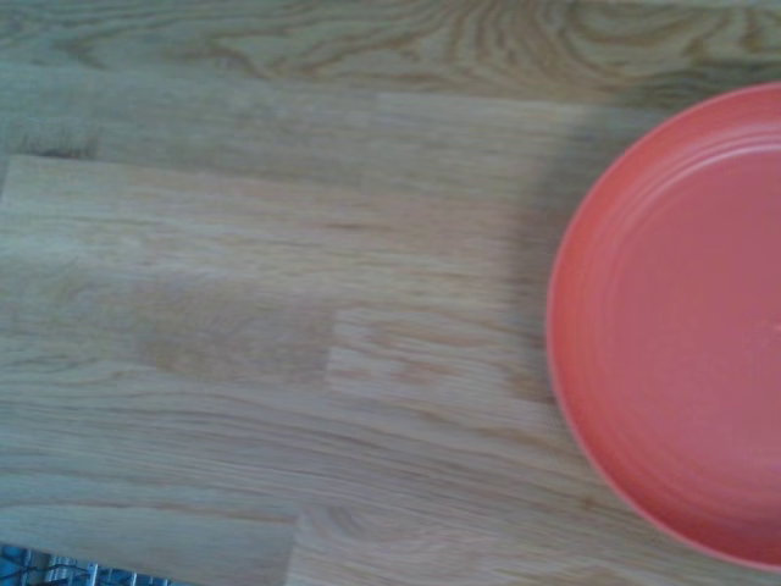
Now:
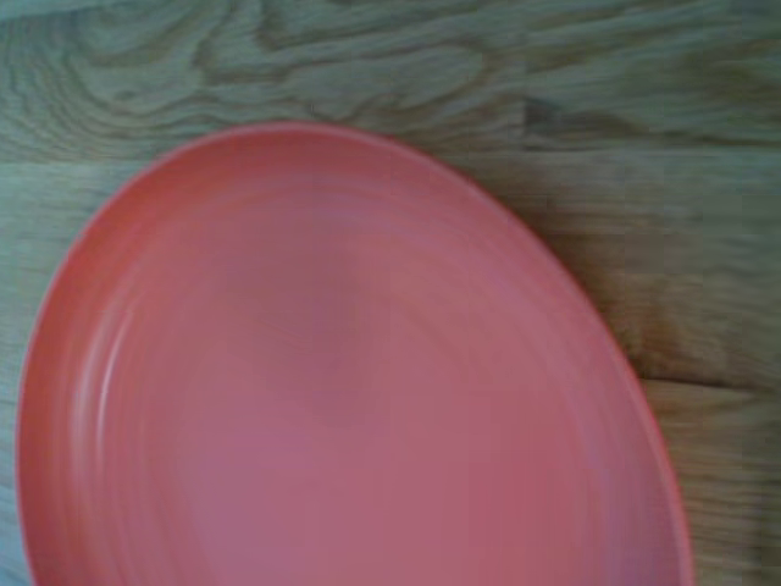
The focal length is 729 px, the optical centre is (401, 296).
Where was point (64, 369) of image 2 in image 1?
[593, 233]
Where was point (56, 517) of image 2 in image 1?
[571, 341]
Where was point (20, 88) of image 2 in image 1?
[505, 46]
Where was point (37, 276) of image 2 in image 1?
[505, 181]
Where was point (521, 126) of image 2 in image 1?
out of view
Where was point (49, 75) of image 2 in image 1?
[539, 40]
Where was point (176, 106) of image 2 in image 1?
[666, 76]
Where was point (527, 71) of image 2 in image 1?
out of view
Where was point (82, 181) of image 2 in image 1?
[565, 116]
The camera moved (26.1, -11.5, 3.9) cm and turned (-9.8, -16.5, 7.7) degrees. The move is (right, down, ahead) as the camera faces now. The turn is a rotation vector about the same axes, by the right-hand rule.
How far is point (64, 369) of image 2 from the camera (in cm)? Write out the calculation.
Match in image 1: (593, 233)
Lens distortion: small
Without the rotation = (593, 233) rotated by (9.8, 16.5, -7.7) degrees = (834, 41)
Parallax in x = 834 - 64 = 770 px
Pixels from centre = 834 - 401 = 433 px
Depth = (focal length * move right - pixels from centre * move ahead) / parallax = (729 * 26.1 - 433 * 3.9) / 770 = (19026.9 - 1688.7) / 770 = 17338.2 / 770 = 22.5 cm
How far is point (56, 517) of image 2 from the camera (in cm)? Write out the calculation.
Match in image 1: (571, 341)
Lens distortion: small
Without the rotation = (571, 341) rotated by (9.8, 16.5, -7.7) degrees = (814, 172)
Parallax in x = 814 - 56 = 758 px
Pixels from centre = 814 - 401 = 413 px
Depth = (focal length * move right - pixels from centre * move ahead) / parallax = (729 * 26.1 - 413 * 3.9) / 758 = (19026.9 - 1610.7) / 758 = 17416.2 / 758 = 23.0 cm
